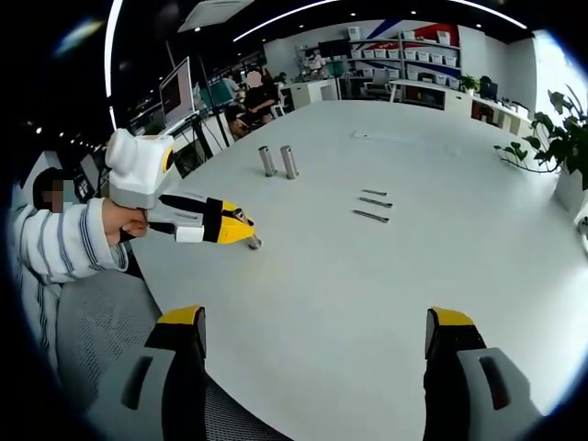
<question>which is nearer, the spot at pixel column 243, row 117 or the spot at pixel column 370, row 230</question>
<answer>the spot at pixel column 370, row 230</answer>
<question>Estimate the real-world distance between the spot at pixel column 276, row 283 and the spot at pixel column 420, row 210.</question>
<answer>approximately 8.9 in</answer>
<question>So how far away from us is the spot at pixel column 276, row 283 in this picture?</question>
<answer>approximately 8.6 in</answer>
